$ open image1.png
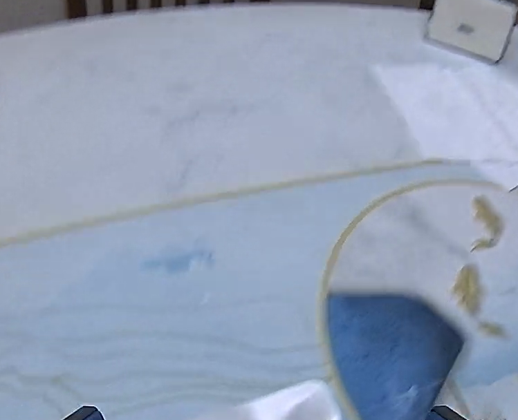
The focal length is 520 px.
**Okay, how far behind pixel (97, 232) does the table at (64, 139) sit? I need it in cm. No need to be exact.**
6 cm.

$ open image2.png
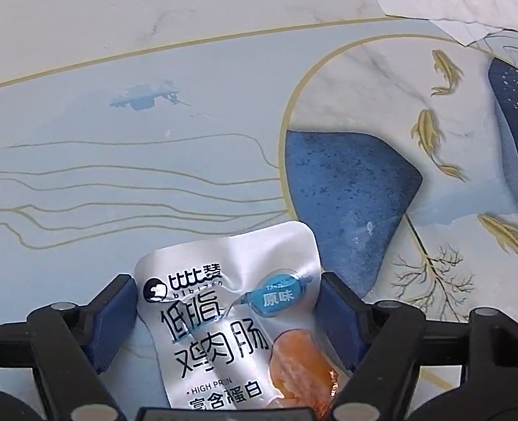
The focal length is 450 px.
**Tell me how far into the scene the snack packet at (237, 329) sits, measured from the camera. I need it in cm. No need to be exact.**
15 cm.

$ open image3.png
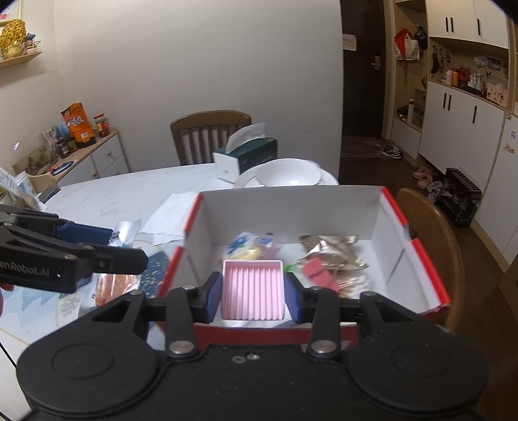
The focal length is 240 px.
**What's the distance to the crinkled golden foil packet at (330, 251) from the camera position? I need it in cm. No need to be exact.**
31 cm.

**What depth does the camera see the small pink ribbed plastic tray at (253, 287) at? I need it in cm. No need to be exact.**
15 cm.

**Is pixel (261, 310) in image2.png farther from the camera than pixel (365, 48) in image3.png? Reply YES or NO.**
NO.

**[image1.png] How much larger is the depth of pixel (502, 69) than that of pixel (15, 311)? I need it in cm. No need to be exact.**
28 cm.

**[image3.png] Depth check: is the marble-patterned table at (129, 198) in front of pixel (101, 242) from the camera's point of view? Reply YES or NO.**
NO.

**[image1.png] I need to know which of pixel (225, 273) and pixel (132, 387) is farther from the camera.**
Pixel (225, 273).

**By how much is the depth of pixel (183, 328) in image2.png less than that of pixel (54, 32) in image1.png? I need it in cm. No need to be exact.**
32 cm.

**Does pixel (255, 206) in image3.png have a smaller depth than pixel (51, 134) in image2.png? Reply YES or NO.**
NO.

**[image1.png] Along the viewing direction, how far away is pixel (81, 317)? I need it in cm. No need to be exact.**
23 cm.

